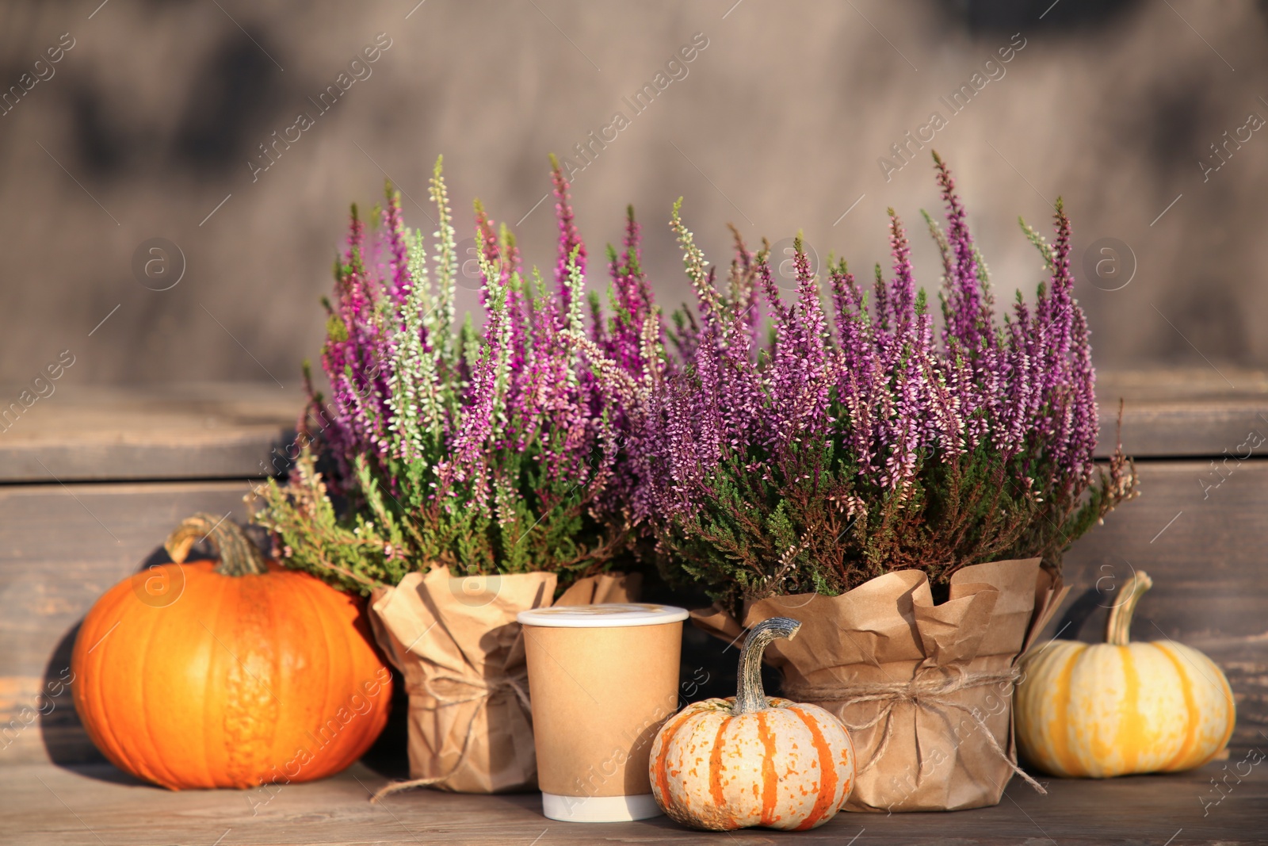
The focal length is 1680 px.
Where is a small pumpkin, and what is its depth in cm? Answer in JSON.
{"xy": [228, 668], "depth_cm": 79.6}
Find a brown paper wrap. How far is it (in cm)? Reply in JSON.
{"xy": [914, 678], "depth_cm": 72.6}
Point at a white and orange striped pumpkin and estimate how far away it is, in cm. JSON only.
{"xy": [1121, 702], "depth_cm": 78.6}
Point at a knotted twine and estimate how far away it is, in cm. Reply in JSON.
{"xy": [918, 699], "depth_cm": 72.8}
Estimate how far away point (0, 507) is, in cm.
90.2
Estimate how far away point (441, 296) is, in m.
0.821
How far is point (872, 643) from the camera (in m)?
0.714
